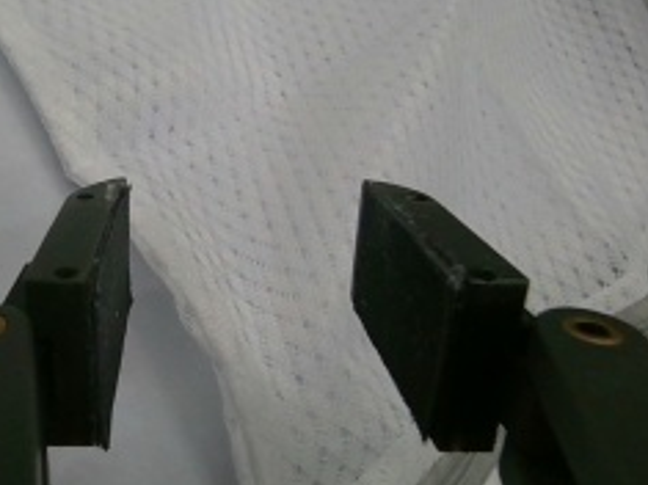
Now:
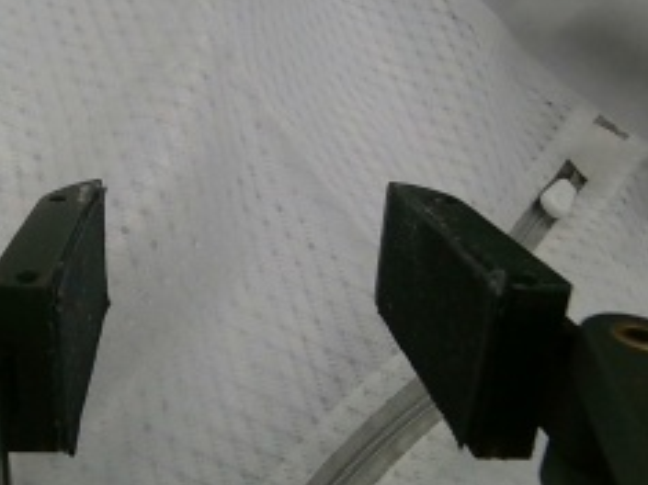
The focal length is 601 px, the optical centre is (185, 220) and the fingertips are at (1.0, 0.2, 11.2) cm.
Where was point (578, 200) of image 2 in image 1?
out of view
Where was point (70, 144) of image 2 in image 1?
[312, 88]
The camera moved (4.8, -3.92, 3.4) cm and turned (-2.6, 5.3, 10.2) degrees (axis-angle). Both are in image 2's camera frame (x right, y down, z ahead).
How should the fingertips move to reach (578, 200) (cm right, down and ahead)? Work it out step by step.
Match in image 1: out of view, so can't triangulate
Depth by eye ≈ 22.6 cm
Right of the camera = (x - centre x) * depth / focal length = (578 - 185) * 22.6 / 601 = 14.8 cm
Down from the camera = (y - centre y) * depth / focal length = (200 - 220) * 22.6 / 601 = -0.8 cm
Offset = (right, down, depth) - fingertips = (14.8, -0.8, 22.6) - (1.0, 0.2, 11.2) = (13.8, -1.0, 11.4) cm
Would closing now pinch that exact spot? no
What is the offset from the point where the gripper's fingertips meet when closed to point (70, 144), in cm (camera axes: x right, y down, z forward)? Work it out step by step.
Match in image 1: (312, 88)
Lens distortion: small
With the camera's turn undone = (312, 88) rotated by (2.6, -5.3, -10.2) degrees = (229, 46)
Shift in x = 229 - 70 = 159 px
Pixels from centre = 229 - 185 = 44 px
Depth = (focal length * move right - pixels from centre * move ahead) / shift = (601 * 4.8 - 44 * 3.4) / 159 = (2884.8 - 149.6) / 159 = 2735.2 / 159 = 17.2 cm
Right of the camera = (x - centre x) * depth / focal length = (70 - 185) * 17.2 / 601 = -3.3 cm
Down from the camera = (y - centre y) * depth / focal length = (144 - 220) * 17.2 / 601 = -2.2 cm
Offset = (right, down, depth) - fingertips = (-3.3, -2.2, 17.2) - (1.0, 0.2, 11.2) = (-4.3, -2.4, 6.0) cm
Would closing now pinch that exact spot? no
